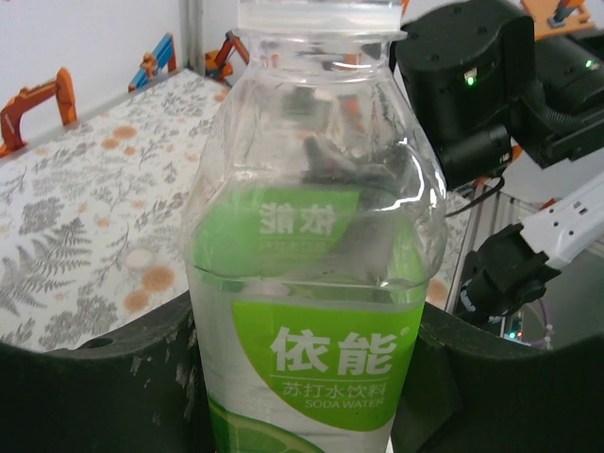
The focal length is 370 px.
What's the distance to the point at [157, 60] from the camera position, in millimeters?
827mm
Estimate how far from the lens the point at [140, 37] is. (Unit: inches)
29.8in
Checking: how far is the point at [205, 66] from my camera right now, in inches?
36.3in
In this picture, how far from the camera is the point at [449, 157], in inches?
10.1in
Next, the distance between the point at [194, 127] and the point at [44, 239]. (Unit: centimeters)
33.8cm
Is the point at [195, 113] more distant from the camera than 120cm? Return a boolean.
false
